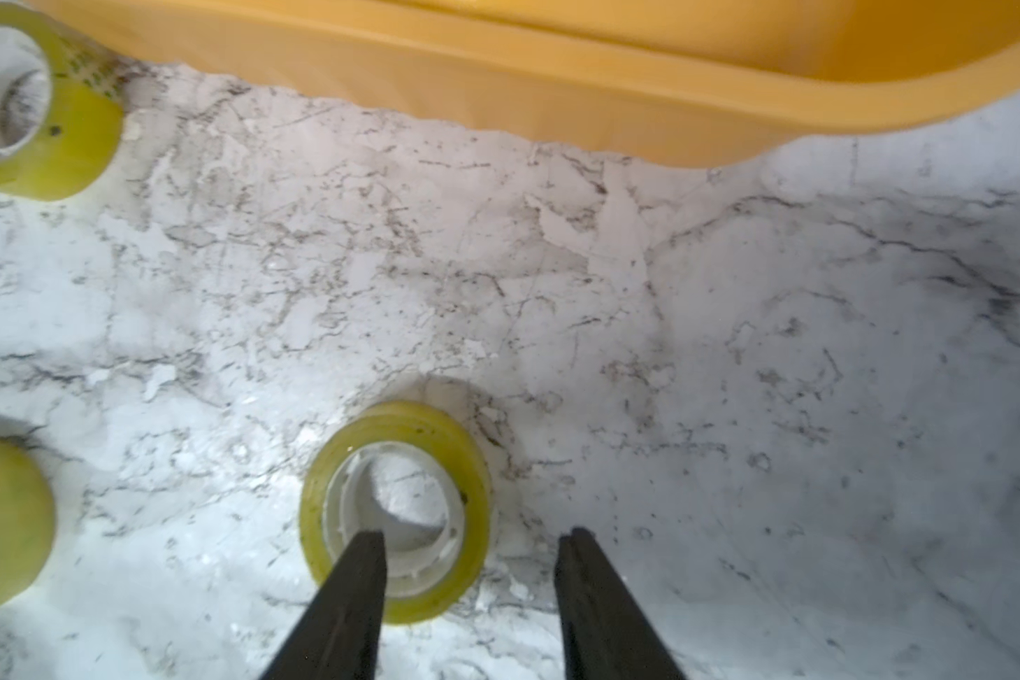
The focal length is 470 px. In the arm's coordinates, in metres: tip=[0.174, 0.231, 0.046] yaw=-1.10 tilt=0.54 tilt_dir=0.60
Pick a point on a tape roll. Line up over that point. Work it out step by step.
Tape roll: at (397, 440)
Spot straight below the gripper: (483, 520)
Offset right in the picture ≈ -0.022 m
Offset up in the picture ≈ 0.018 m
Picture right, in the arm's axes = (cos(yaw), sin(yaw)) = (cos(-1.10), sin(-1.10)) = (0.454, -0.891)
Picture up, in the arm's axes = (-sin(yaw), cos(yaw)) = (0.891, 0.454)
Move = offset right × picture right + offset up × picture up = -0.022 × (0.454, -0.891) + 0.018 × (0.891, 0.454) = (0.006, 0.028) m
New position = tip + move = (0.174, 0.231) + (0.006, 0.028) = (0.180, 0.259) m
Length of the move = √(0.006² + 0.028²) = 0.029 m
Already lined up (within 0.02 m)? 0.029 ≥ 0.02, so no
